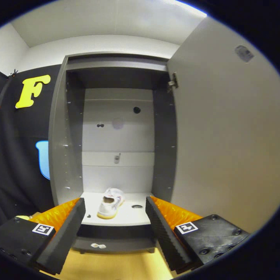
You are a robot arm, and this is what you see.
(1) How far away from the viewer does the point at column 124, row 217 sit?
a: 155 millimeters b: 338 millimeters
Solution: b
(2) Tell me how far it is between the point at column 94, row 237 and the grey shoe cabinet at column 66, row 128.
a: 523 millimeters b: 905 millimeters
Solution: a
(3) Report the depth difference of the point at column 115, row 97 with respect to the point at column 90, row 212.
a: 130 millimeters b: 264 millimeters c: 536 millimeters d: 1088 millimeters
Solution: b
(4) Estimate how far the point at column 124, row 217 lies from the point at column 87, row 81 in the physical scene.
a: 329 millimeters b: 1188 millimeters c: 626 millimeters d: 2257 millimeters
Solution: c
